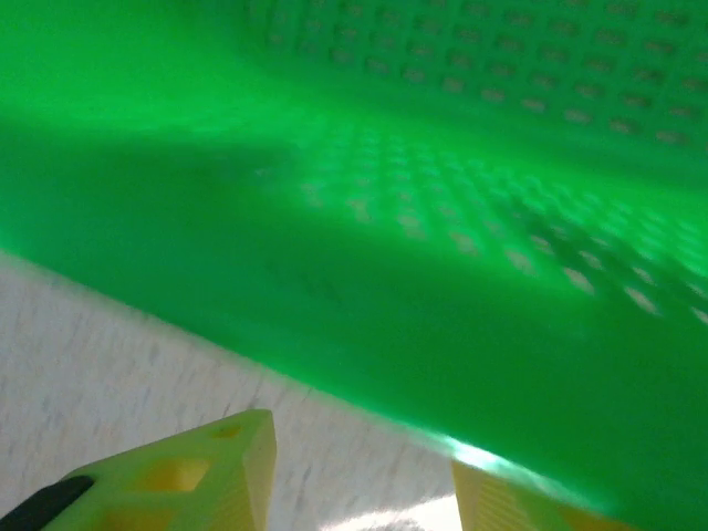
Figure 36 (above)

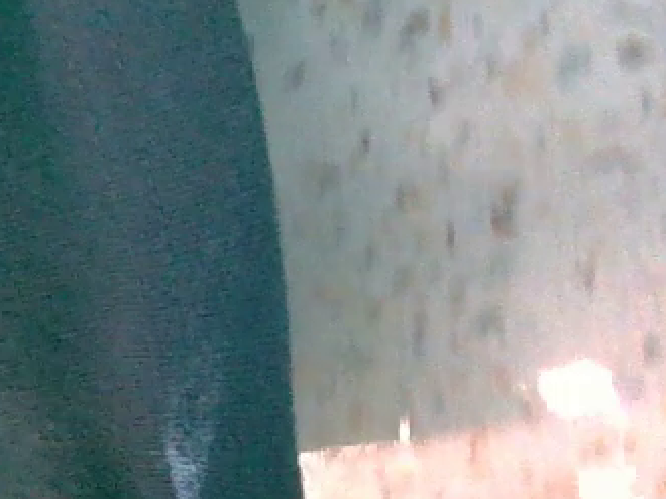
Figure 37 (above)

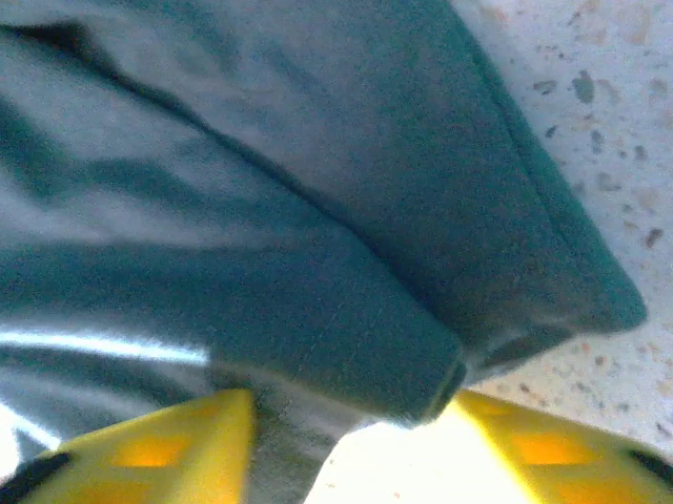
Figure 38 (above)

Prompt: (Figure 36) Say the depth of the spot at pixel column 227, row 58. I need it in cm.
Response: About 13.7cm

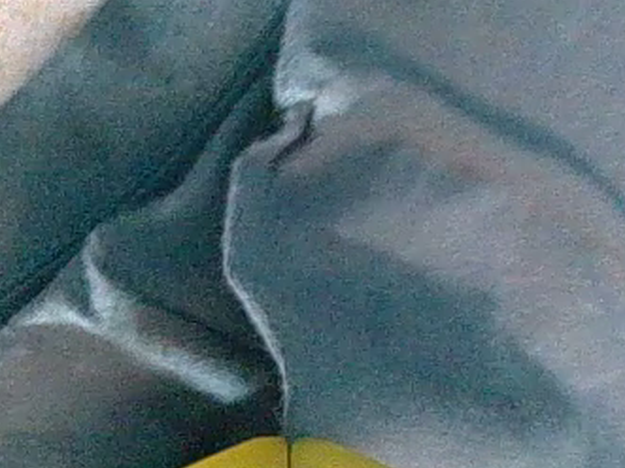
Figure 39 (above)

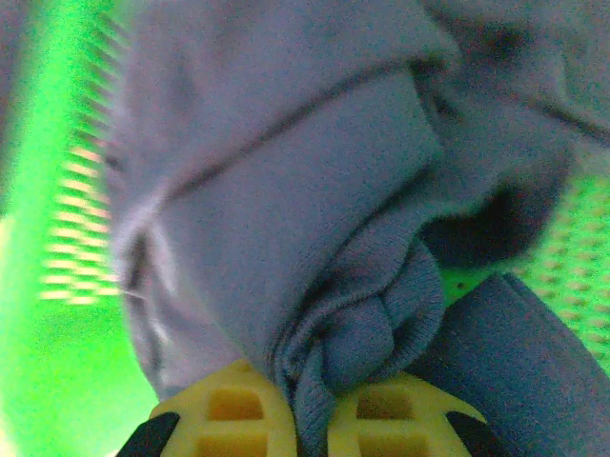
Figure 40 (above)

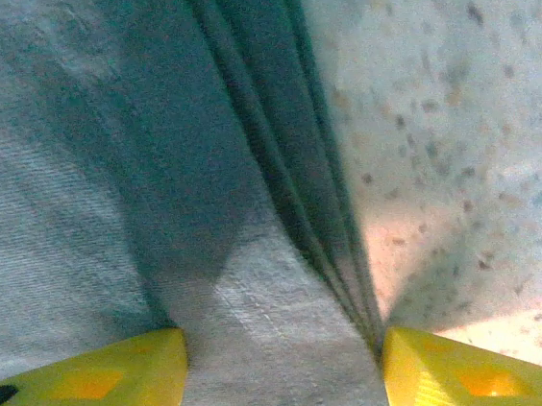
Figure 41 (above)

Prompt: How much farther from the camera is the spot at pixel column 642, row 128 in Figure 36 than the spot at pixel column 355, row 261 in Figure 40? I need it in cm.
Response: 4.4cm

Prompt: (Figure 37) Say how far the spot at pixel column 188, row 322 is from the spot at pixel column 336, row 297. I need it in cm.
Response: About 1.9cm

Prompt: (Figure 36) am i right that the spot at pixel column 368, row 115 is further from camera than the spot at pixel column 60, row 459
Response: No

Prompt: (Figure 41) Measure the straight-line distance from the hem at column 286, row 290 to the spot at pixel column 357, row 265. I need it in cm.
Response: About 1.6cm

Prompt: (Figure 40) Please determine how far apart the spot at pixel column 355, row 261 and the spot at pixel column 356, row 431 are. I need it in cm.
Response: About 2.9cm

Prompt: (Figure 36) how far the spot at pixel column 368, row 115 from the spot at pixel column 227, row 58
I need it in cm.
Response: About 4.9cm

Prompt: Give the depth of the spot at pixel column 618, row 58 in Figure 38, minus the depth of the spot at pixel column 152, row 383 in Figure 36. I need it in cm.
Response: -11.4cm

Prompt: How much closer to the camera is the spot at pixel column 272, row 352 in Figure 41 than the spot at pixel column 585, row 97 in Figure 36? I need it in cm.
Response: 2.3cm

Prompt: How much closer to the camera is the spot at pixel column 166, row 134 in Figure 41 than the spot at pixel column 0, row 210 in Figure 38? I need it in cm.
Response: 2.6cm

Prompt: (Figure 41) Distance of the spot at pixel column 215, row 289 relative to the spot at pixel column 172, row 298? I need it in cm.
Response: About 1.0cm

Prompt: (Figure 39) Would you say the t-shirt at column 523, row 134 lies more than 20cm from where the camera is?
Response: No

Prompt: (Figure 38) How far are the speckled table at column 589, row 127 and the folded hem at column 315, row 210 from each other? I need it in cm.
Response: About 5.0cm

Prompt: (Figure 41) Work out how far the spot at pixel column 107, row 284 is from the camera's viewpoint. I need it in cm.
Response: About 8.3cm

